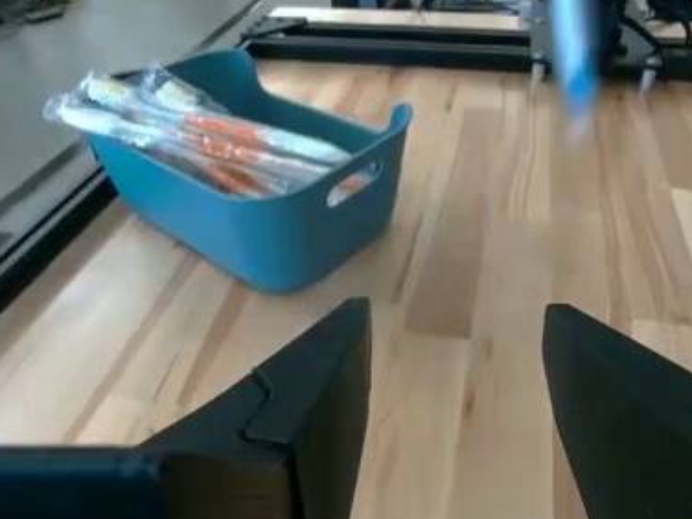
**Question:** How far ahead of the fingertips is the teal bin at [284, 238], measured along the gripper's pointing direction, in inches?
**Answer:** ~8 in

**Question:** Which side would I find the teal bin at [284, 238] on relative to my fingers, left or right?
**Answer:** left

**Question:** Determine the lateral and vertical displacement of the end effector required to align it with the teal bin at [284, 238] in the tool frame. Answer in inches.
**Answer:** 3 in left and 2 in down

